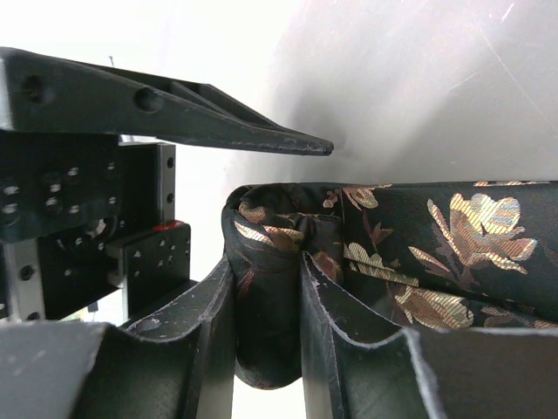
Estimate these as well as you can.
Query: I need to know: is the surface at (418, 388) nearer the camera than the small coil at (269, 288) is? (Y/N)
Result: Y
